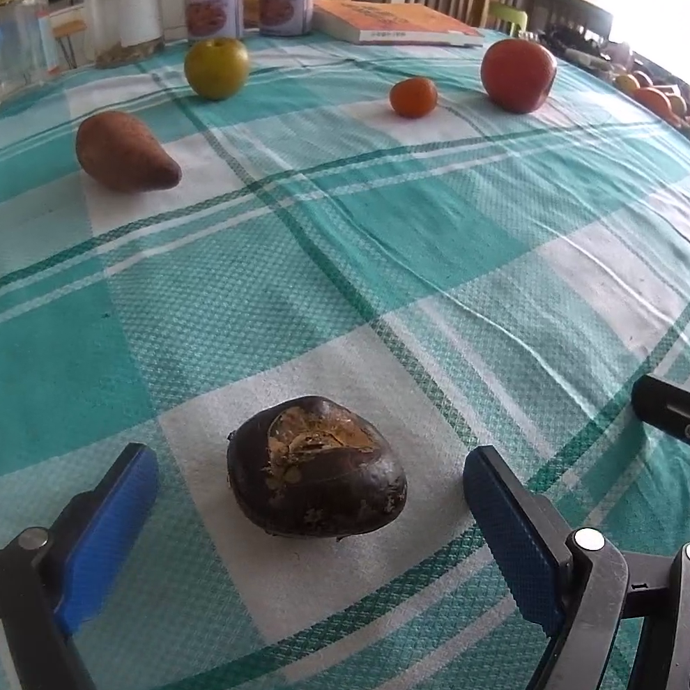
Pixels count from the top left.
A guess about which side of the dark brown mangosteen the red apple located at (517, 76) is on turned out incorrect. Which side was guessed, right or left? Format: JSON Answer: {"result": "left"}
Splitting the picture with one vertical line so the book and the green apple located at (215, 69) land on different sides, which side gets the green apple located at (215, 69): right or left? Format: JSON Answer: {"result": "left"}
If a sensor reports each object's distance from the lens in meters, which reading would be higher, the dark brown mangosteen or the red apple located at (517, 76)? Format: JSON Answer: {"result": "the red apple"}
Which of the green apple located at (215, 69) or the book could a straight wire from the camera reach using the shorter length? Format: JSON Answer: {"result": "the green apple"}
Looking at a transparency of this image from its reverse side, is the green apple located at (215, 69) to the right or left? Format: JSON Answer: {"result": "right"}
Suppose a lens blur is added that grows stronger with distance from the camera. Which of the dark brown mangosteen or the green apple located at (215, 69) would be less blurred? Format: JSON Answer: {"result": "the dark brown mangosteen"}
